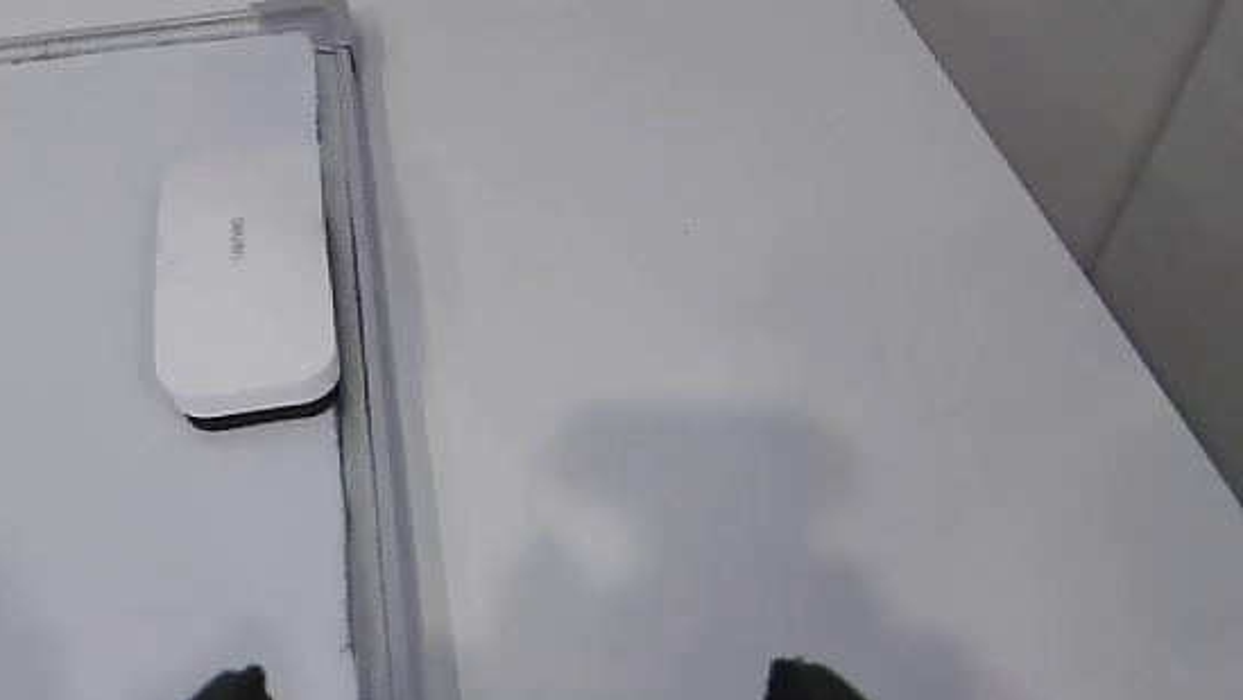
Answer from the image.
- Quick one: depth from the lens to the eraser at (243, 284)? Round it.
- 39 centimeters.
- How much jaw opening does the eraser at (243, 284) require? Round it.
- 6 centimeters.
